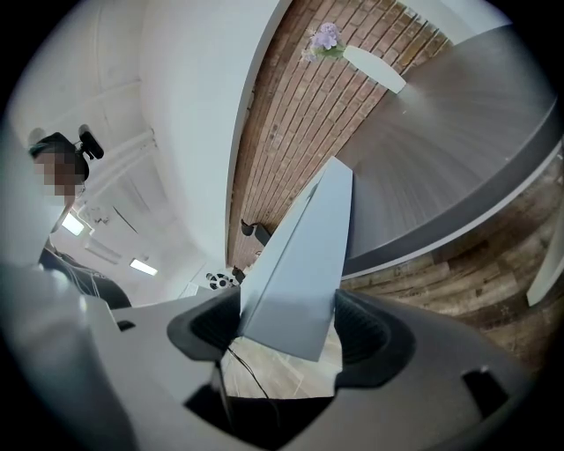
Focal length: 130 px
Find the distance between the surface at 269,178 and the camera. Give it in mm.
Around 1114 millimetres.
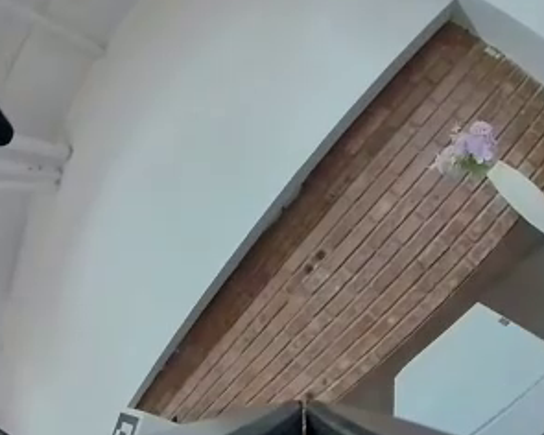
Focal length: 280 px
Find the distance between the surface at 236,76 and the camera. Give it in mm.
Around 1135 millimetres.
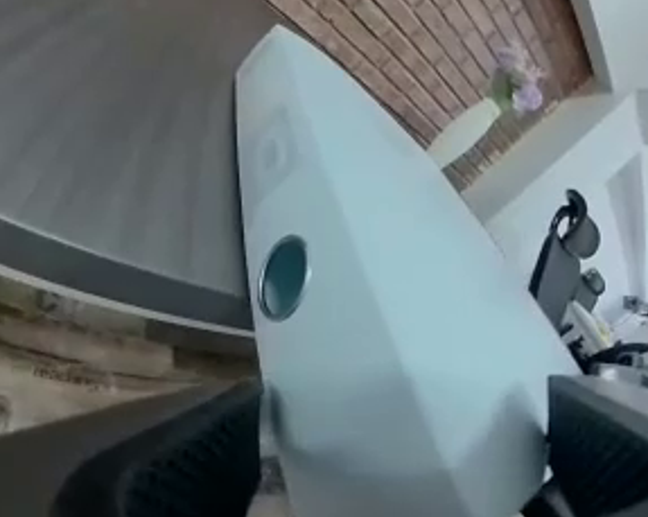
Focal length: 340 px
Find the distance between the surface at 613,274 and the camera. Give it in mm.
Around 2803 millimetres.
